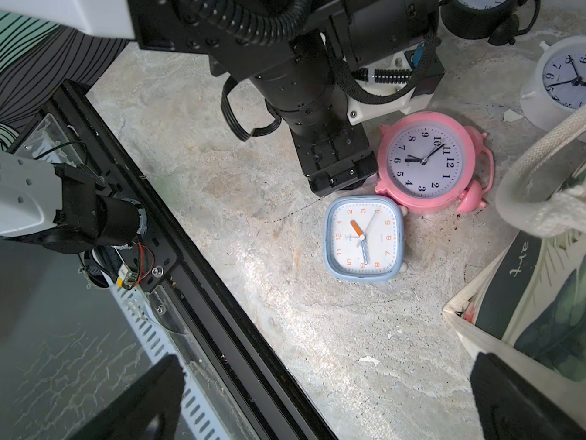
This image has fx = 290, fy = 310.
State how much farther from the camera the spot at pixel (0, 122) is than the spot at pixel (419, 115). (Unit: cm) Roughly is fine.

My estimate is 26 cm.

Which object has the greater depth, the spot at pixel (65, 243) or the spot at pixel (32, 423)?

The farther one is the spot at pixel (32, 423).

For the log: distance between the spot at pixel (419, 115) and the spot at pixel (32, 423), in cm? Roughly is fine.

About 67 cm, straight-line.

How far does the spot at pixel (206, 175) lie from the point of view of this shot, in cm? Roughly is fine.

I'd say 45 cm.

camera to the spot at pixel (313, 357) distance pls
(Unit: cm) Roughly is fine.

It's roughly 37 cm from the lens.

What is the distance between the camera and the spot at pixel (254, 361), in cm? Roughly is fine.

Maybe 39 cm.

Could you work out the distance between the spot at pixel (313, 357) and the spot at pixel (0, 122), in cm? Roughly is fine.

Looks like 68 cm.

